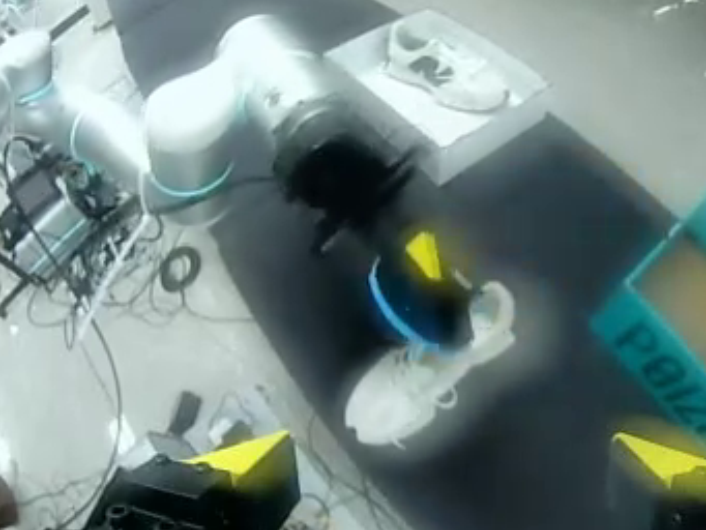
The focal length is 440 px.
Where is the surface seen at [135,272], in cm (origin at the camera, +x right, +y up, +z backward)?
(-96.4, -2.1, -175.2)

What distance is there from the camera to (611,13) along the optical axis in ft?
7.104

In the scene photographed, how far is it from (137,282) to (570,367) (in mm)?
1708

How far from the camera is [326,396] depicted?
635 millimetres

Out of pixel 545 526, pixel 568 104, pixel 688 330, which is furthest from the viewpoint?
pixel 568 104

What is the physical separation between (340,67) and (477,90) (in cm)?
27.8

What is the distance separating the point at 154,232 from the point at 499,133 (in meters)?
1.589

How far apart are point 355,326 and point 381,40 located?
2.070 ft

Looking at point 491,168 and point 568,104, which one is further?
point 568,104

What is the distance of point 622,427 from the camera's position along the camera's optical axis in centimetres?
52.2

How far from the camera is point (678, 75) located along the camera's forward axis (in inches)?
72.46

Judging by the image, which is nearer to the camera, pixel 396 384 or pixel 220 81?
pixel 220 81

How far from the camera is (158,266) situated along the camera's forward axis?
5.707 feet

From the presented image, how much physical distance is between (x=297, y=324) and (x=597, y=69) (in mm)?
2177

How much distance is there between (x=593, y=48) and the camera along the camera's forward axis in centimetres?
201.0

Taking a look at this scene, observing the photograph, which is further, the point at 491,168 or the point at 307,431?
the point at 307,431

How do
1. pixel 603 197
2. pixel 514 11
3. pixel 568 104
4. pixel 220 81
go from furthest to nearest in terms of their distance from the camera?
pixel 514 11
pixel 568 104
pixel 603 197
pixel 220 81

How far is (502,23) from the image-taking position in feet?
7.209

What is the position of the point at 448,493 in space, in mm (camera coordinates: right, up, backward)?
(118, -318, -538)

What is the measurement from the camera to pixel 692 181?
60.13 inches

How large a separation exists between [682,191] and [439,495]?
1776mm

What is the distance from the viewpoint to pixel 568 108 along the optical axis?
5.979 feet

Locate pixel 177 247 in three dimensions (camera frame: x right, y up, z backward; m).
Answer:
(-0.757, 0.078, -1.762)
